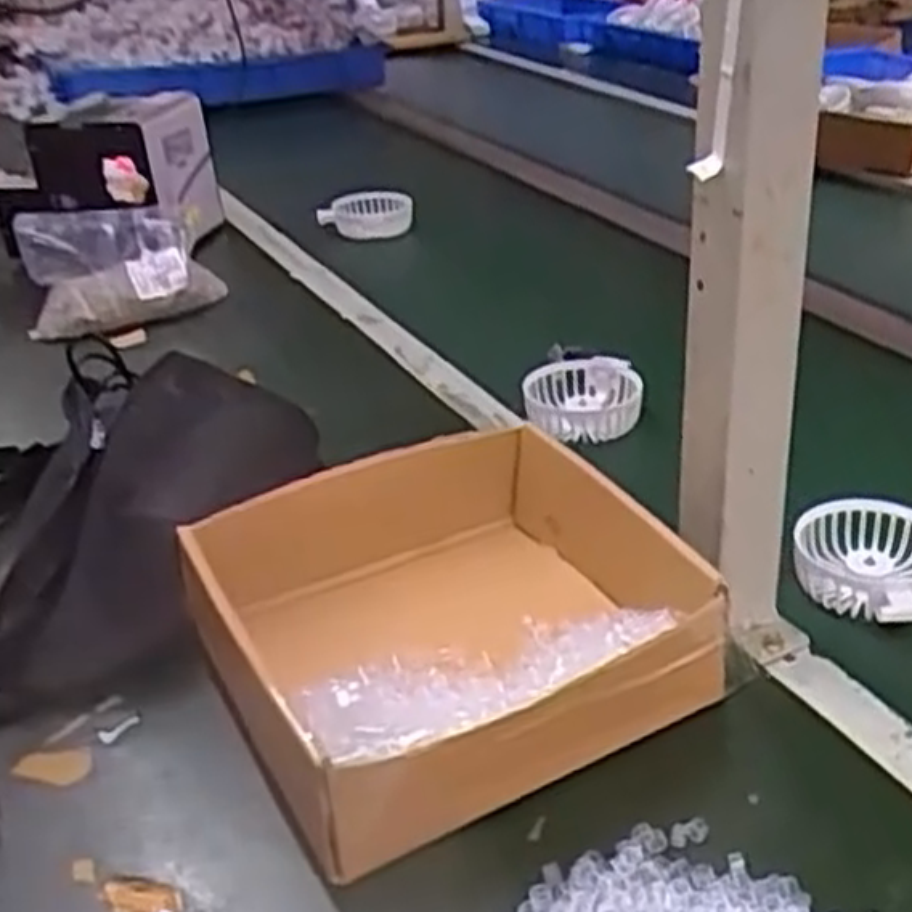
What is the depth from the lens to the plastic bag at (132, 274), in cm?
104.6
